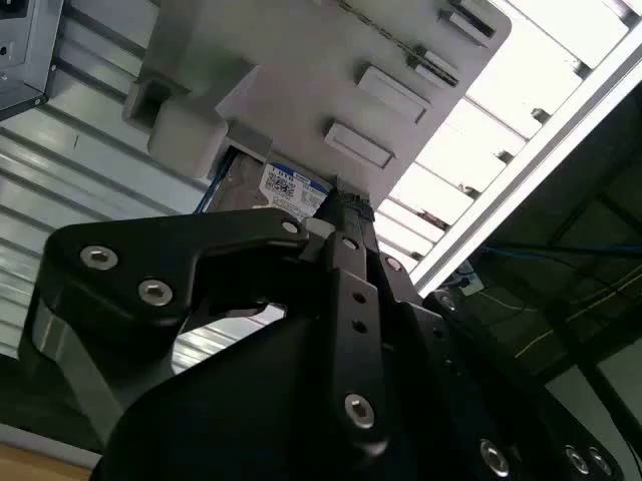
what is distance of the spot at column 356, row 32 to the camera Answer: Approx. 11 inches
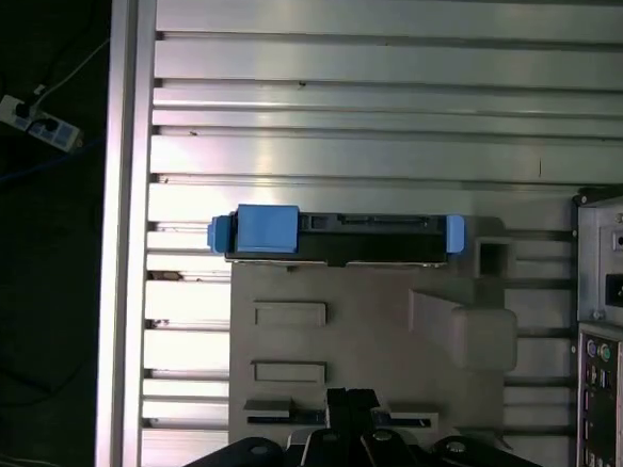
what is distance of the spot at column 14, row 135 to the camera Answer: Approx. 46 inches
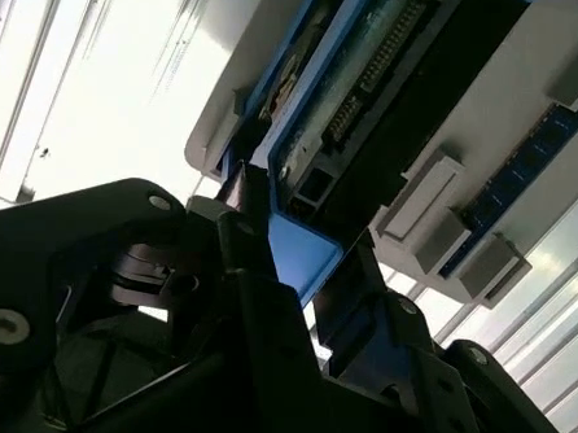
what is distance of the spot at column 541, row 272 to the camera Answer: Approx. 13 inches
